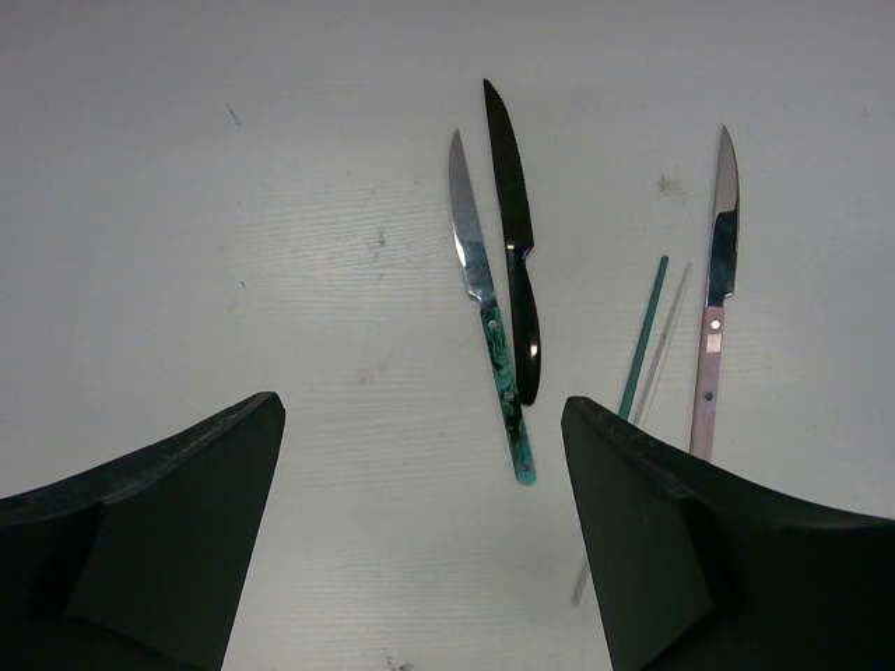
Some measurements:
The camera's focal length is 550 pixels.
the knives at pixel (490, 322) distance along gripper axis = 15 centimetres
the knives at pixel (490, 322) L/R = right
